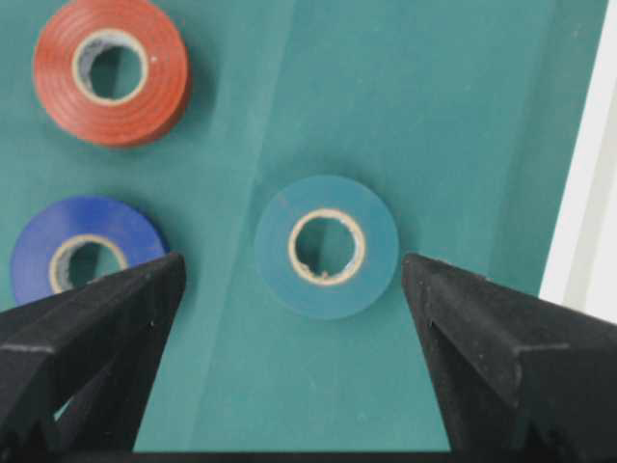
- point (x=354, y=35) vs point (x=414, y=268) farther: point (x=354, y=35)
- line length point (x=231, y=204) to point (x=354, y=35): 11 cm
- point (x=188, y=400) camera depth: 32 cm
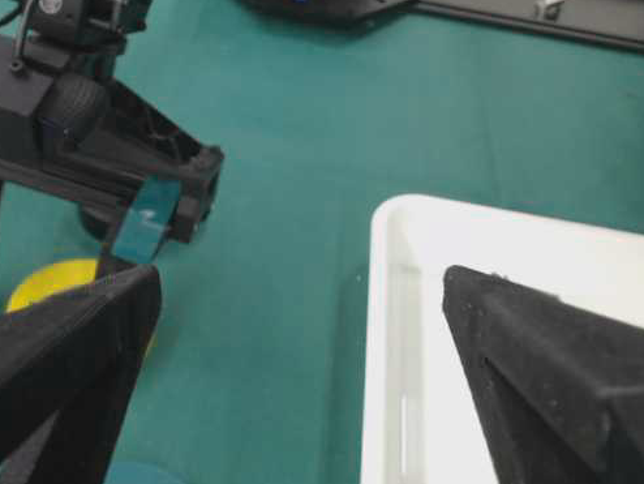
- point (x=33, y=161) vs point (x=411, y=240) farther: point (x=411, y=240)
- line length point (x=103, y=170) to point (x=477, y=433): 23 cm
- point (x=419, y=266) camera depth: 52 cm
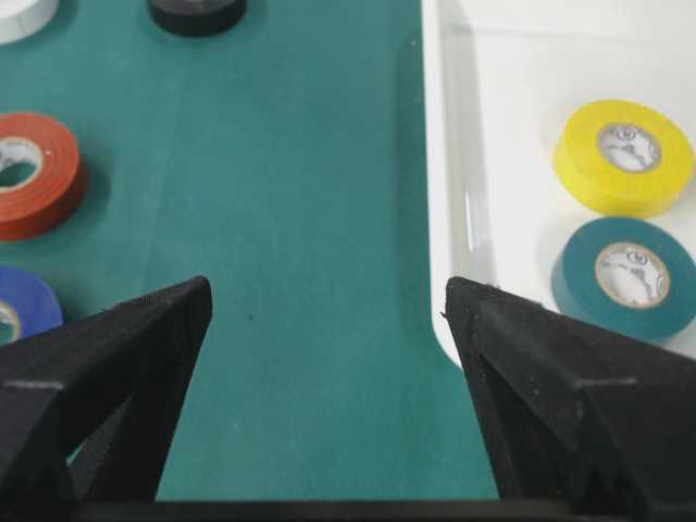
- point (x=49, y=425) vs point (x=34, y=87) farther: point (x=34, y=87)
- line length point (x=685, y=433) to point (x=424, y=241): 30 cm
- point (x=32, y=486) camera depth: 8 cm
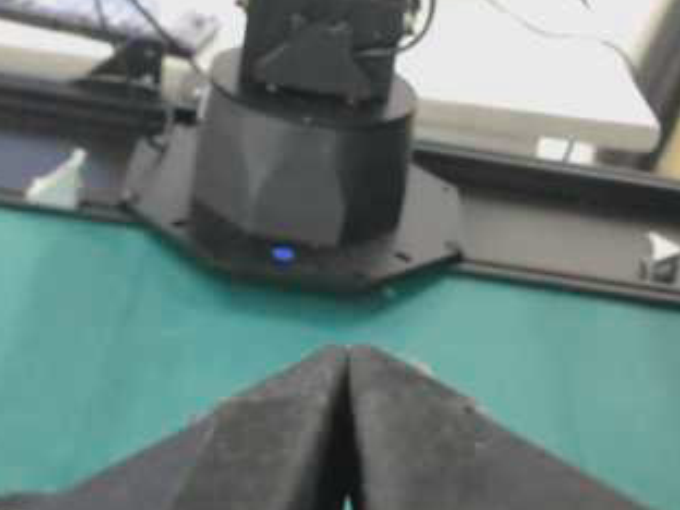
- point (x=559, y=171) vs point (x=264, y=40) farther: point (x=559, y=171)
- line length point (x=460, y=27) to point (x=410, y=410): 149 cm
- point (x=410, y=410) camera depth: 13 cm
